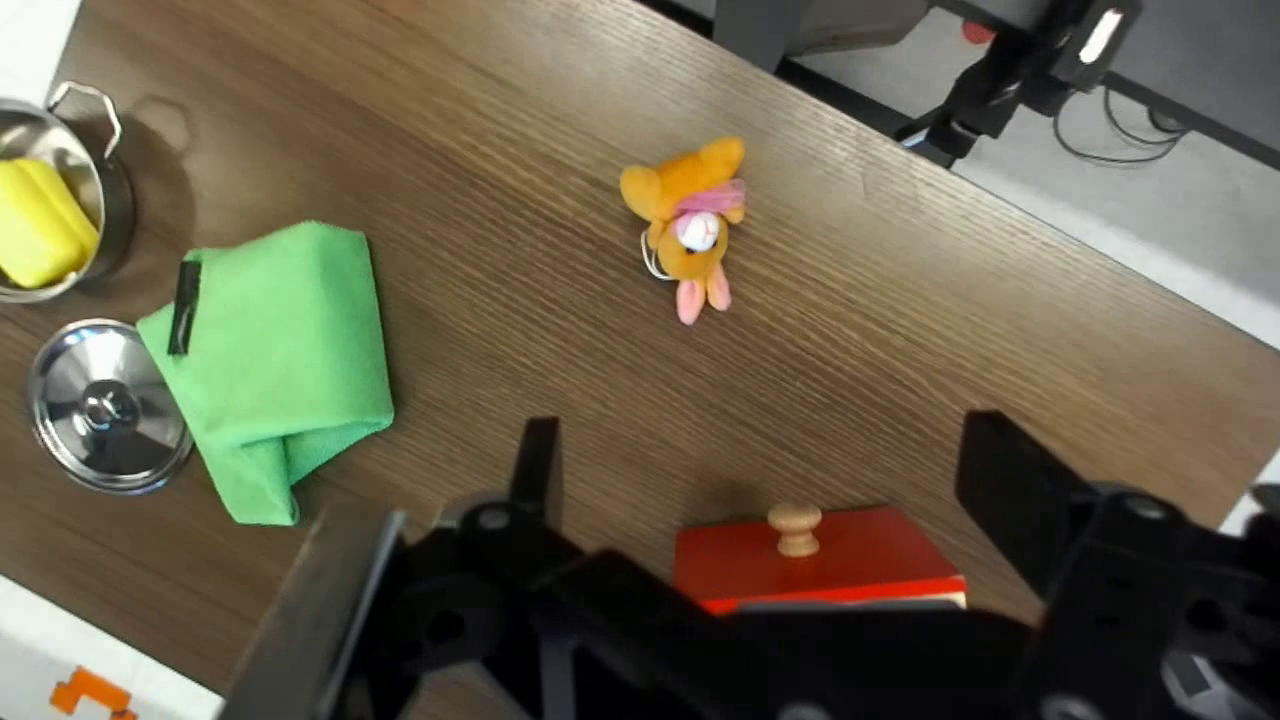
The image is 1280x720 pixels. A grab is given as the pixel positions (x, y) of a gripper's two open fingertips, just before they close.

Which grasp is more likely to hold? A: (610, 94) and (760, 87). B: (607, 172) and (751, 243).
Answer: B

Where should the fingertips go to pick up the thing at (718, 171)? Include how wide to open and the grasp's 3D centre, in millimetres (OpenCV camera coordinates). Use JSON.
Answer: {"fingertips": [[617, 236], [762, 221]], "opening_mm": 71, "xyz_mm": [22, -66, 359]}

